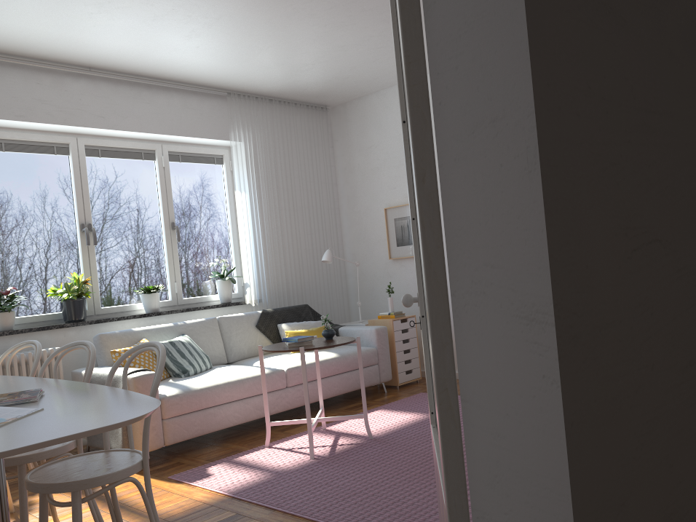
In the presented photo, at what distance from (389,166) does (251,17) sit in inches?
96.8

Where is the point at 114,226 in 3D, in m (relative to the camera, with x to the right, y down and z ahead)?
(-1.97, -0.29, 5.50)

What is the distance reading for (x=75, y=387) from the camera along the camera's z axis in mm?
2518

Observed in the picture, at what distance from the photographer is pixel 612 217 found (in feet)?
2.03

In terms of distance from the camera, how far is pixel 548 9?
55cm

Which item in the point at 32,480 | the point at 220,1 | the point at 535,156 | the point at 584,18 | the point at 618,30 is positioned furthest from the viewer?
the point at 220,1

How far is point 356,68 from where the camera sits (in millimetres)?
5774

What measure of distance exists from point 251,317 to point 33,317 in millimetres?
1717

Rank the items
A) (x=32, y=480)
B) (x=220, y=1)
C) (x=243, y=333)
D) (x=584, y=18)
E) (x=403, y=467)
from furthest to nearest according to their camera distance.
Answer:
(x=243, y=333) > (x=220, y=1) > (x=403, y=467) > (x=32, y=480) > (x=584, y=18)

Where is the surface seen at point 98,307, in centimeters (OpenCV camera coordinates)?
(-204, 38, 530)

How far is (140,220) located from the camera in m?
5.68

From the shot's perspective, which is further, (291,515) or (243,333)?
(243,333)

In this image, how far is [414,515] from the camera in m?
2.84

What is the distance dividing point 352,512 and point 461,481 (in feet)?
8.36

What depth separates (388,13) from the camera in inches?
181

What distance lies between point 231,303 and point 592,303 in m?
5.52

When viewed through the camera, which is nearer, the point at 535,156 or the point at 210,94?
the point at 535,156

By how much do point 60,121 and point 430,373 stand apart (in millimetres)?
4798

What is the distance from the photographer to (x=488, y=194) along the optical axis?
56 cm

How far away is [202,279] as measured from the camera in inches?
239

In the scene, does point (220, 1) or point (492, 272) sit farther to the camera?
point (220, 1)

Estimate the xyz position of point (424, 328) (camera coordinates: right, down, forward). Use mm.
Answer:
(118, 104, 987)

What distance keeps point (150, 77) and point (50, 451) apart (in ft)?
12.2
